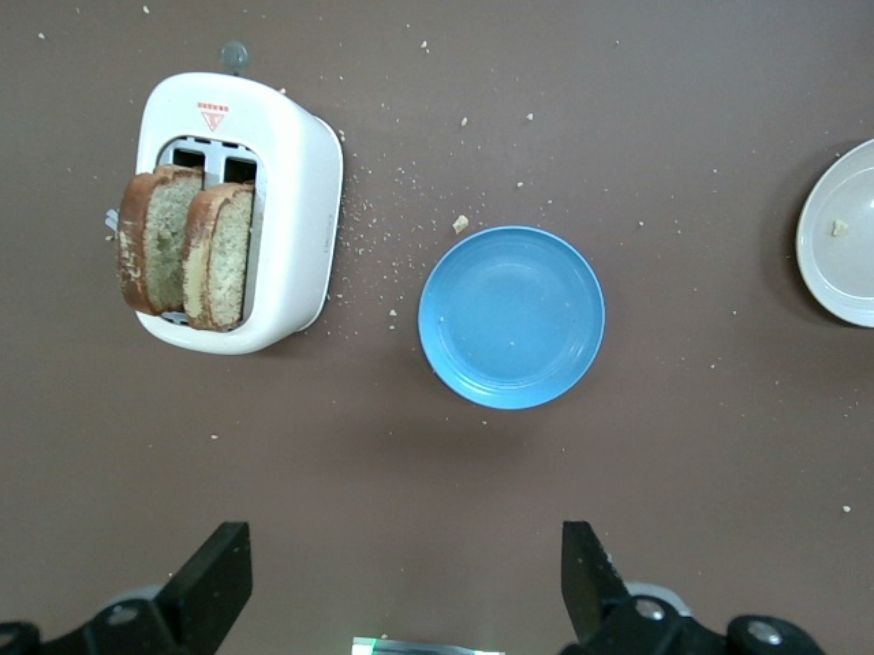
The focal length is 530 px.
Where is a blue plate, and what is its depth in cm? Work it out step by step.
Pixel: (511, 317)
Edge pixels: (445, 383), (577, 251)
Span in the image = √((577 - 445)² + (383 - 251)²) = 187 px
Real span ≈ 19.8 cm
Distance from the camera = focal length · real span / span in the image = 530 · 19.8 / 187 = 56.1 cm
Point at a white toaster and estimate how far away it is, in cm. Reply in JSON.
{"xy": [294, 178], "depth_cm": 41.8}
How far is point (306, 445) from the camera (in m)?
0.62
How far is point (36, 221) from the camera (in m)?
0.58
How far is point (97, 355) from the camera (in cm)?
60.9
